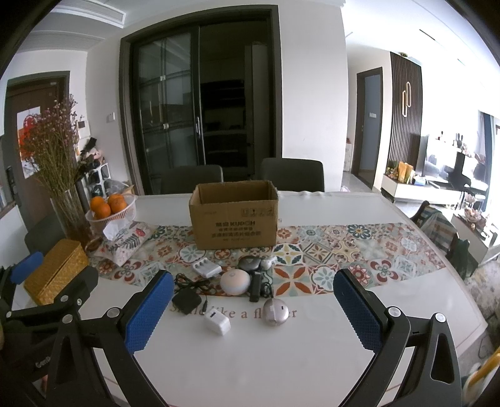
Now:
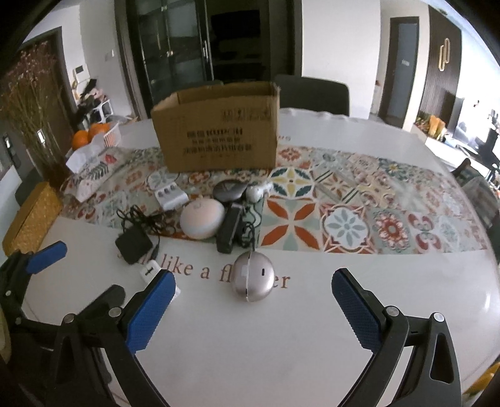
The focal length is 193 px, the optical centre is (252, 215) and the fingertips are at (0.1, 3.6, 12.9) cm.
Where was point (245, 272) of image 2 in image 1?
[272, 308]
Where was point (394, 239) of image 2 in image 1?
[360, 279]
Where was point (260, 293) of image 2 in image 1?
[282, 320]
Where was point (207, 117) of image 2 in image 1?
[231, 213]
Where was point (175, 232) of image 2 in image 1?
[216, 292]
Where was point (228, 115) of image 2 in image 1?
[246, 212]
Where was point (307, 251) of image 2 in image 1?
[304, 295]
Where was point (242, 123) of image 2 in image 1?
[255, 218]
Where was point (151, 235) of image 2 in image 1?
[200, 294]
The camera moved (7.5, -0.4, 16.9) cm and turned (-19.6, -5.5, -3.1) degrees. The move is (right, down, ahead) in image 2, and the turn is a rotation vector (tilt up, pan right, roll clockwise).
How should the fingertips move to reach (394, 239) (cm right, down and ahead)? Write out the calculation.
Match in image 1: (360, 279)
Lens distortion: too large to triangulate
Depth by eye ≈ 25.6 cm
Right of the camera ≈ 23.6 cm
Down from the camera ≈ 3.9 cm
Offset = (right, down, depth) - fingertips = (23.6, 3.9, 25.6) - (0.1, 3.6, 12.9) = (23.5, 0.3, 12.7) cm
Between the fingers? no
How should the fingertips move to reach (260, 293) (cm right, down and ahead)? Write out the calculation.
Match in image 1: (282, 320)
Lens distortion: too large to triangulate
Depth by eye ≈ 20.1 cm
Right of the camera ≈ 0.8 cm
Down from the camera ≈ 8.6 cm
Offset = (right, down, depth) - fingertips = (0.8, 8.6, 20.1) - (0.1, 3.6, 12.9) = (0.7, 5.0, 7.2) cm
Between the fingers? no
